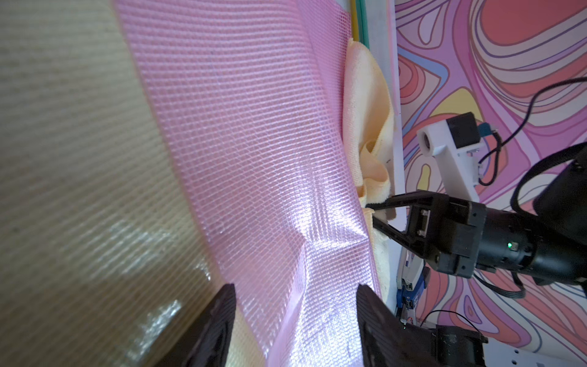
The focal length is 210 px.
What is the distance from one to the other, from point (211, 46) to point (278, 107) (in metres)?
0.041

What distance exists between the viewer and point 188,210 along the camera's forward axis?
0.086m

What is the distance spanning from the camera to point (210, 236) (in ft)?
0.308

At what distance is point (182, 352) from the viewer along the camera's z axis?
0.208ft

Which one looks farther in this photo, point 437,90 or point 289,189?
point 437,90

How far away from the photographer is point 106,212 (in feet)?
0.213

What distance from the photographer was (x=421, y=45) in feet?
1.847

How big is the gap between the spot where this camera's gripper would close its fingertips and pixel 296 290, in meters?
0.047

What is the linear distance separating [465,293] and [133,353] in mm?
850

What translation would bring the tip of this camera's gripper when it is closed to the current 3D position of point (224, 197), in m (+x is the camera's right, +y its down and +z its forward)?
(-0.033, -0.043, 0.002)

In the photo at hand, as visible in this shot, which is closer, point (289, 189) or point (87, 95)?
point (87, 95)

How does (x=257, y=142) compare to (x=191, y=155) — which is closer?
(x=191, y=155)

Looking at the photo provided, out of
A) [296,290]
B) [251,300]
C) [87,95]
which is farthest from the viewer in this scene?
[296,290]

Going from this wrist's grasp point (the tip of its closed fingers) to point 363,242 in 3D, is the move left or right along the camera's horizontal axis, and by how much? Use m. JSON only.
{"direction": "right", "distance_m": 0.058}

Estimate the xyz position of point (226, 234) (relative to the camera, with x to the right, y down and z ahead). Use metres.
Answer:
(-0.033, 0.025, 0.100)

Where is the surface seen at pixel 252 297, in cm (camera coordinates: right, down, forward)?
(-2.2, 5.9, 11.1)

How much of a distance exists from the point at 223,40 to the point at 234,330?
0.413ft

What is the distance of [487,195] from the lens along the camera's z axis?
21.60 inches

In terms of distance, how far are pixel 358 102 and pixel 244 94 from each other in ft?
0.496

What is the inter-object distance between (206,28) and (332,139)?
0.300 feet

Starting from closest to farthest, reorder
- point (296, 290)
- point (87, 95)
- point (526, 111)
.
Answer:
point (87, 95)
point (296, 290)
point (526, 111)

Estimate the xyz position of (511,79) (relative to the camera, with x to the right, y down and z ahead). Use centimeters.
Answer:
(51.5, -22.5, 48.2)

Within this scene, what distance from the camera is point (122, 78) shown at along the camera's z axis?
6.4cm

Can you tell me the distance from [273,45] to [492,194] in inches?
27.56

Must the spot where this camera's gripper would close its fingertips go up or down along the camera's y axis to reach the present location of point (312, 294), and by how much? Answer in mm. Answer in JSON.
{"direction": "down", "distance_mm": 27}

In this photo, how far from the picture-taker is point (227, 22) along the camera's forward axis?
92 mm

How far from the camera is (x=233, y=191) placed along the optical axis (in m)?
0.100
